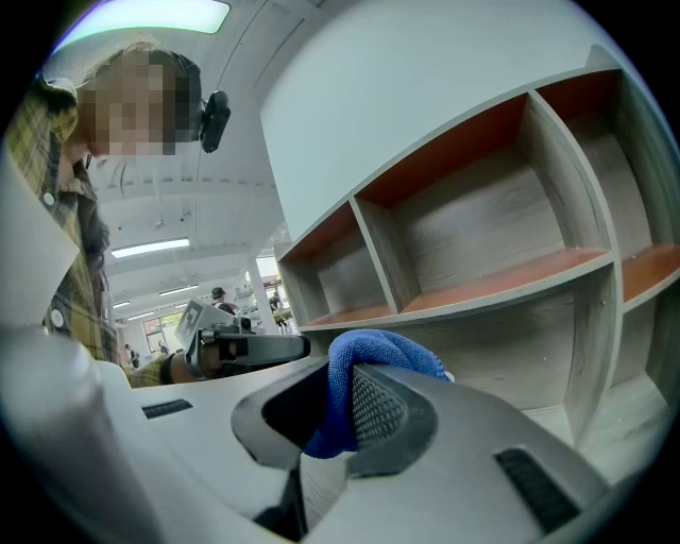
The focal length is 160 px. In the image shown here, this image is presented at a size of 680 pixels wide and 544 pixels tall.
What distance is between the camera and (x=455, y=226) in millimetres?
261

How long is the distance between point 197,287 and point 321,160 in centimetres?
458.3

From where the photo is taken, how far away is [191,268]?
2961mm

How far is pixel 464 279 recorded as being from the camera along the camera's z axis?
26.4cm

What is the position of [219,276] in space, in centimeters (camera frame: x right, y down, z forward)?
(-306.0, 5.3, 350.3)

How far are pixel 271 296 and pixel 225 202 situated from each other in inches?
102.76

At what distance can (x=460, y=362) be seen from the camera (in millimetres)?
283

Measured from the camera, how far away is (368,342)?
97 millimetres

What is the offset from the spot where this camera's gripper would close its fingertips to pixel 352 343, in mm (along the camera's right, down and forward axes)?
(15, -9, -9)

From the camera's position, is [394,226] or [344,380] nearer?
[344,380]

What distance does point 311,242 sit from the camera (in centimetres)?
40.4

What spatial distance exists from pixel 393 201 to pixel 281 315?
165.26 inches

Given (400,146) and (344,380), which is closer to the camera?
(344,380)

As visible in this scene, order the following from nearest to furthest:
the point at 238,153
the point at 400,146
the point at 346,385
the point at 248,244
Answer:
1. the point at 346,385
2. the point at 400,146
3. the point at 238,153
4. the point at 248,244

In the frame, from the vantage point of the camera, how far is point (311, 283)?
52.5 cm

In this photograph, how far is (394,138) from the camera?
0.969ft

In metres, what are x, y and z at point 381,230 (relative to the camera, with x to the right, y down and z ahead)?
(0.075, -0.080, 0.277)

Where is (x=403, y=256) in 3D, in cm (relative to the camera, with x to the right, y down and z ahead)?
(12.6, -3.6, 30.9)

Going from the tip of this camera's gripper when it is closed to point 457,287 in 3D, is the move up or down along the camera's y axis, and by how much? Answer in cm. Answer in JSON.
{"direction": "up", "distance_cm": 3.0}

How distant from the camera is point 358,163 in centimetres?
37.3

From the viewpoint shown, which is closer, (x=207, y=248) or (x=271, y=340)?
(x=271, y=340)

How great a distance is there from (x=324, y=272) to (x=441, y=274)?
0.347 m

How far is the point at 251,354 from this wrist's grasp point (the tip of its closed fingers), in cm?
9.8

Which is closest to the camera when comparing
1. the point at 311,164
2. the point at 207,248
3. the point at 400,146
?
the point at 400,146

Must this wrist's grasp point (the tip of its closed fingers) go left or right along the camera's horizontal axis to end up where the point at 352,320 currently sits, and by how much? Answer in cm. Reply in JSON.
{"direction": "right", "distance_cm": 3.0}

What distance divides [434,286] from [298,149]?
666 millimetres

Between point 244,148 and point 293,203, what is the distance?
5.473ft
